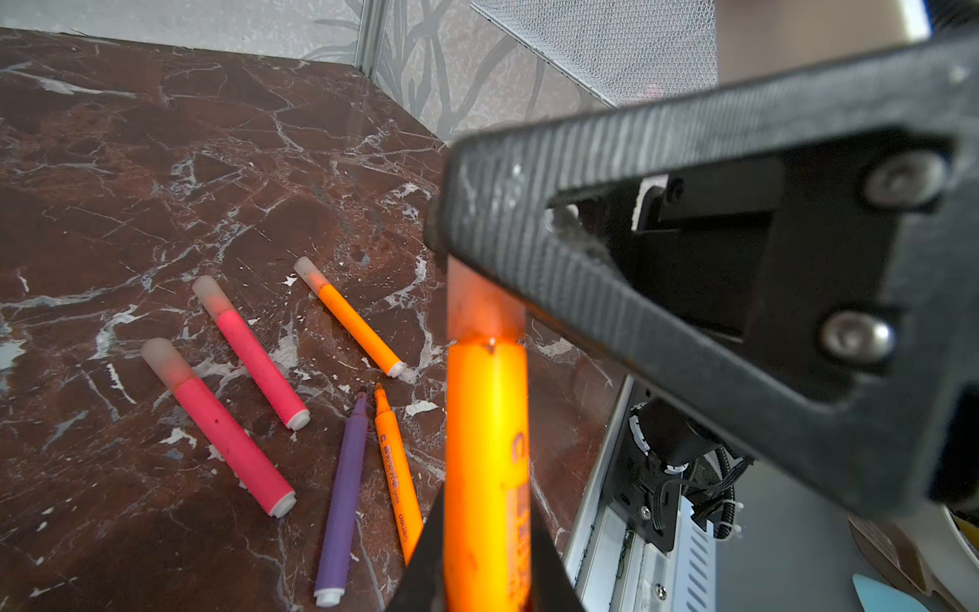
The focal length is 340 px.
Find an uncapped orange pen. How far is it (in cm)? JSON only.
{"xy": [396, 472], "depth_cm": 23.4}
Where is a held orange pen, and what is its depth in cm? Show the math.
Position in the image: (485, 450)
Opposite edges: (446, 435), (527, 435)
Apparent size = 527 − 446 = 81 px
True size ≈ 1.4 cm
Distance from the camera = focal length × true size / apparent size = 340 × 1.4 / 81 = 5.9 cm
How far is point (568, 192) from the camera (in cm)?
4.9
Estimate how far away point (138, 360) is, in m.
0.220
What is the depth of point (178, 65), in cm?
43.1
